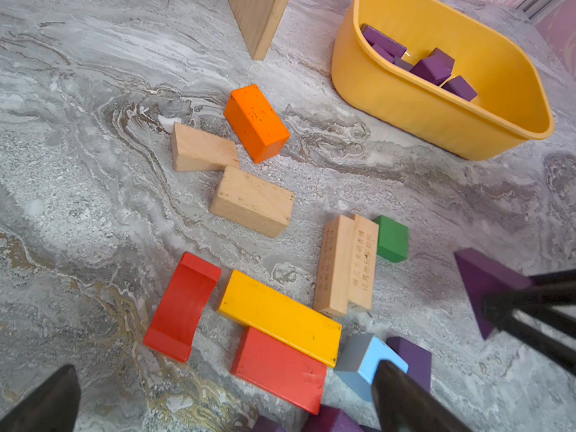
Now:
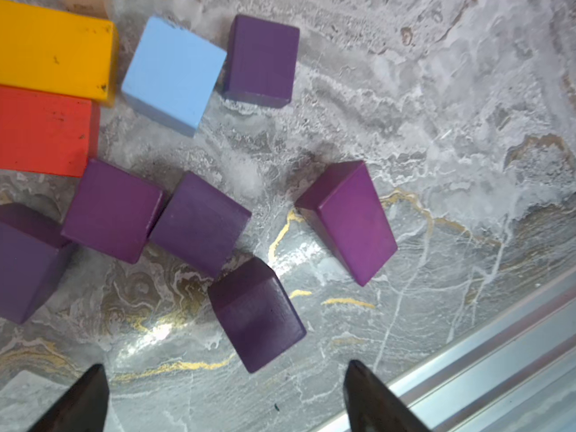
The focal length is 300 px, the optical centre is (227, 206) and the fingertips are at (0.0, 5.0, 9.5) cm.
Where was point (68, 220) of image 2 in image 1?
out of view
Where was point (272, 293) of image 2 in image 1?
out of view
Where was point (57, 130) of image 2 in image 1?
[308, 379]
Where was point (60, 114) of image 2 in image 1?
[311, 369]
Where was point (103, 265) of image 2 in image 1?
out of view
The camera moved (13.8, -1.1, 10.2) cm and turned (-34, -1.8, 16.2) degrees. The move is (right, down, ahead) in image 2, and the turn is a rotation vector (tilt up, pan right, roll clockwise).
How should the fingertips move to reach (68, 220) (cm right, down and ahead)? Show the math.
Same point in image 1: out of view, so can't triangulate
Estimated depth ≈ 10.7 cm
Right of the camera = (x - centre x) × depth / focal length = (68 - 227) × 10.7 / 300 = -5.7 cm
Down from the camera = (y - centre y) × depth / focal length = (220 - 206) × 10.7 / 300 = 0.5 cm
Offset = (right, down, depth) - fingertips = (-5.7, 0.5, 10.7) - (0.0, 5.0, 9.5) = (-5.7, -4.5, 1.2) cm
Between the fingers? no
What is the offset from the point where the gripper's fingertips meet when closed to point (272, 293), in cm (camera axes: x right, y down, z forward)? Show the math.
Same point in image 1: out of view, so can't triangulate
Estimated depth ≈ 12.4 cm
Right of the camera ≈ 1.9 cm
Down from the camera ≈ 3.4 cm
Offset = (right, down, depth) - fingertips = (1.9, 3.4, 12.4) - (0.0, 5.0, 9.5) = (1.9, -1.6, 2.9) cm
Between the fingers? no
